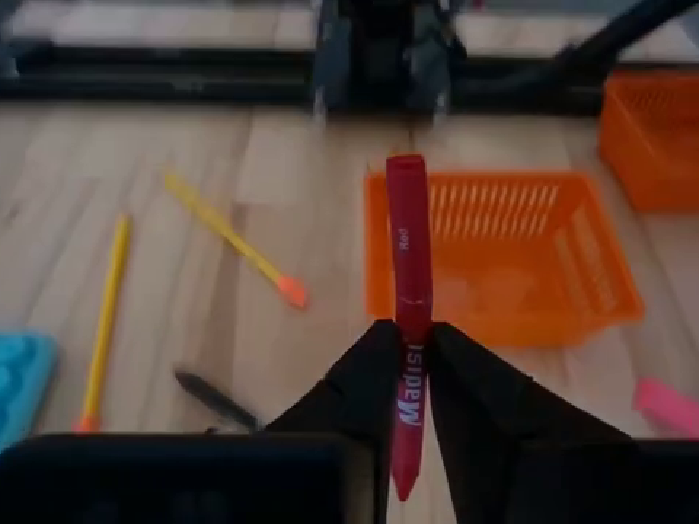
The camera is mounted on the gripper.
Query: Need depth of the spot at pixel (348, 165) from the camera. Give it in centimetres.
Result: Around 39.8 centimetres.
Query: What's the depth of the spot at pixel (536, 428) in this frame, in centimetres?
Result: Roughly 5.9 centimetres from the viewpoint.
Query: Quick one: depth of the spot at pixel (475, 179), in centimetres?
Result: Somewhere near 31.3 centimetres.
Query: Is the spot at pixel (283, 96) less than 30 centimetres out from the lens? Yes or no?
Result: no
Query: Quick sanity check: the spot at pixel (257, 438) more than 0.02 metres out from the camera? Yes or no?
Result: yes
